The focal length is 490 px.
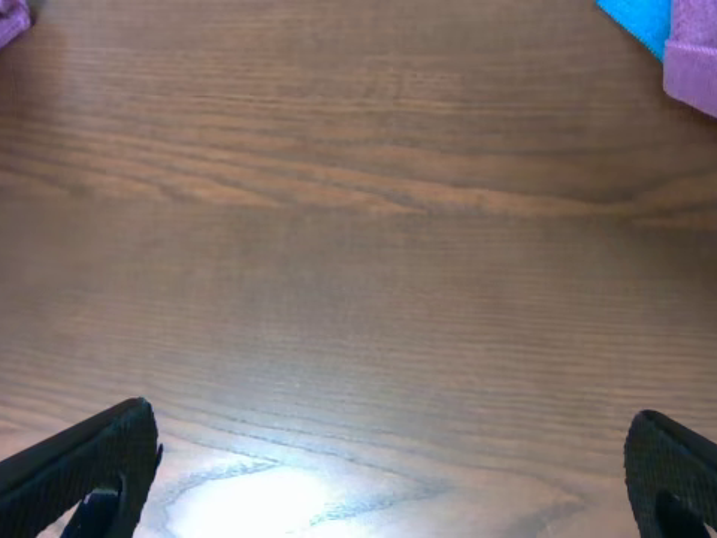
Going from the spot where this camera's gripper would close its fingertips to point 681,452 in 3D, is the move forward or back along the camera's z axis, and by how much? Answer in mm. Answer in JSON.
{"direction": "back", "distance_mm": 21}

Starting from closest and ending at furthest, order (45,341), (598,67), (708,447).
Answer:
(708,447) → (598,67) → (45,341)

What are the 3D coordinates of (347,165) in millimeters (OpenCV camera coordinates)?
(-8, -77, 363)

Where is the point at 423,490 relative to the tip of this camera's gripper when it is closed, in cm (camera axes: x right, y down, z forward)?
(3.6, 10.7, 21.3)

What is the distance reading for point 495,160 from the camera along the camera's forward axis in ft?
1.122

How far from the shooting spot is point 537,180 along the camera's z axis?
1.094 ft

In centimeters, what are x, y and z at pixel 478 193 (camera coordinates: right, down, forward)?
(8.6, -5.4, 33.9)

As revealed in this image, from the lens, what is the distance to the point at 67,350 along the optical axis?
0.376 m

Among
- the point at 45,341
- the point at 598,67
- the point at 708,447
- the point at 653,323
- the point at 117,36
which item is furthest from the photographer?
the point at 117,36

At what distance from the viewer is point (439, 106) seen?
0.358 m

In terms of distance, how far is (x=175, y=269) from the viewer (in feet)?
1.223

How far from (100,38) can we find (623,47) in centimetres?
42.8

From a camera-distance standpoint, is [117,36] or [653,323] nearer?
[653,323]

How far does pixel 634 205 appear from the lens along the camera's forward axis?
31.7 centimetres

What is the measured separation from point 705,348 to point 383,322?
207 millimetres

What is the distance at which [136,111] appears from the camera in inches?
16.07

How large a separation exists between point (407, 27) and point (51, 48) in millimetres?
313

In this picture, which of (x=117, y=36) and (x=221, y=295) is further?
(x=117, y=36)

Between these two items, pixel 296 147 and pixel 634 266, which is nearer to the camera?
pixel 634 266

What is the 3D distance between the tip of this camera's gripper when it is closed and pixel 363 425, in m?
0.239

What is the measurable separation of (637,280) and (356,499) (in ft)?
0.765

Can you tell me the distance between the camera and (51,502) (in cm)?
7.1

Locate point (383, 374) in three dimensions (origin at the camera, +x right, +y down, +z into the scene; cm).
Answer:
(1.7, 7.1, 32.8)

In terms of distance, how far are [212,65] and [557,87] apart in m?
0.274

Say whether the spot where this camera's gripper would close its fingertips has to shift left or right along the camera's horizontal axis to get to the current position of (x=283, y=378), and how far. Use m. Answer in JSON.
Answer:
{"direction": "left", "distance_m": 0.057}

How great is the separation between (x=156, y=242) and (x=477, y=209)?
0.243 meters

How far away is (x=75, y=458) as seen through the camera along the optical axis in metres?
0.076
